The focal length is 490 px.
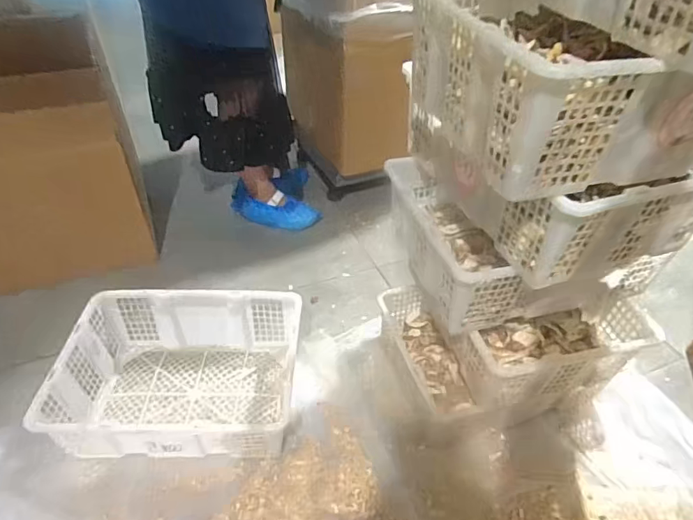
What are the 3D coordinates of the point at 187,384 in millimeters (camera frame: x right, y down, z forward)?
(-368, 289, 1134)

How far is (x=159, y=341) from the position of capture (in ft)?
4.044

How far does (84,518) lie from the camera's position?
902mm

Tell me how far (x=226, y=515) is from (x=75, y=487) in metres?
0.302

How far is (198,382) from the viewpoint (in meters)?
1.138

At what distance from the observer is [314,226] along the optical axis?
64.58 inches

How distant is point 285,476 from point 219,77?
977mm

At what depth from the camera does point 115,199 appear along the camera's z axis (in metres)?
1.341

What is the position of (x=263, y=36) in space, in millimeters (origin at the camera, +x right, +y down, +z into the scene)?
(-213, -574, 1270)

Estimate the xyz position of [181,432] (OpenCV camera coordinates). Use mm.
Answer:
(-318, 334, 944)

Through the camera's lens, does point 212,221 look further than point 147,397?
Yes

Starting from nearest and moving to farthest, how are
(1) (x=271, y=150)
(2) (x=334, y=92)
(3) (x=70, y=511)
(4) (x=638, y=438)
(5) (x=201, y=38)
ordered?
(3) (x=70, y=511) < (4) (x=638, y=438) < (5) (x=201, y=38) < (1) (x=271, y=150) < (2) (x=334, y=92)

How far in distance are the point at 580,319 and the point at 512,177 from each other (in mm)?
585

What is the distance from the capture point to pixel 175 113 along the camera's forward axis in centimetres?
132.5

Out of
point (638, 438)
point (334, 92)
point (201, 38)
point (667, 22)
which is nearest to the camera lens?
point (667, 22)

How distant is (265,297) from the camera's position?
1133 mm

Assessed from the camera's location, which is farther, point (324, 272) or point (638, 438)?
point (324, 272)

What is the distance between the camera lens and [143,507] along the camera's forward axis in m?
0.927

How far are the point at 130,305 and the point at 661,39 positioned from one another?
45.02 inches

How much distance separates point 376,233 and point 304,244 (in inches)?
9.32

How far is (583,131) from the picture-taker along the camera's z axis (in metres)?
0.510

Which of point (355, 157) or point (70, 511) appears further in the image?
point (355, 157)

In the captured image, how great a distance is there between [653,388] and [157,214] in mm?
1533
